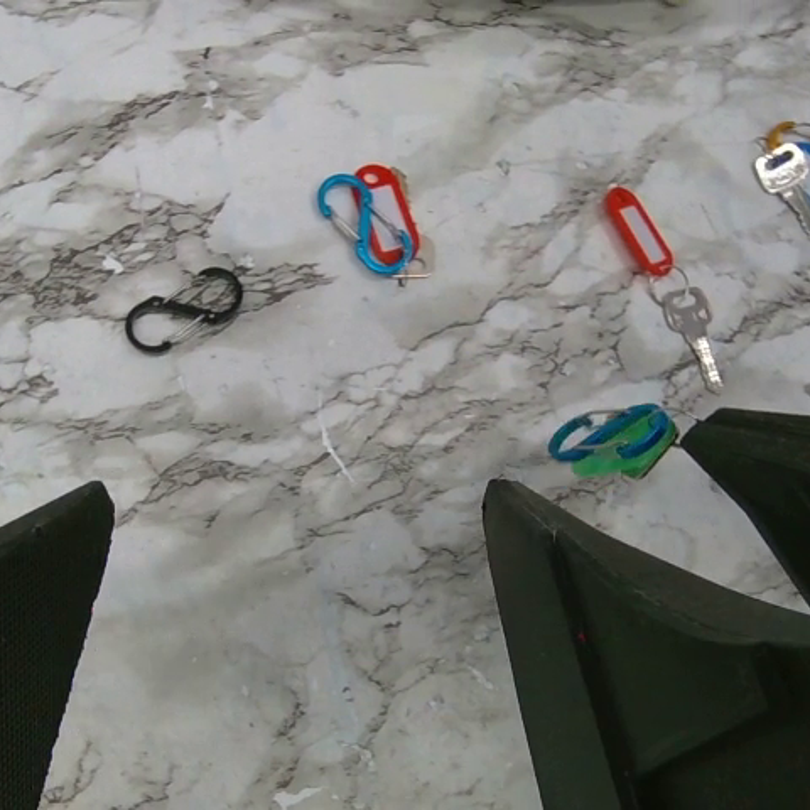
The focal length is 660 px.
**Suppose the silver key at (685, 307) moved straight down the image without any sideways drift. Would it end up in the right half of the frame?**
yes

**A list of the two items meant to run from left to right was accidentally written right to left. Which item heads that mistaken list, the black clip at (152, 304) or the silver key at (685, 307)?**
the silver key

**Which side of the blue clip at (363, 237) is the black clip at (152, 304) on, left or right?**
left

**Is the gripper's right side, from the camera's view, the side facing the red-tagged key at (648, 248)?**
yes

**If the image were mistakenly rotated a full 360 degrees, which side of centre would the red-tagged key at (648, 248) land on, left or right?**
right

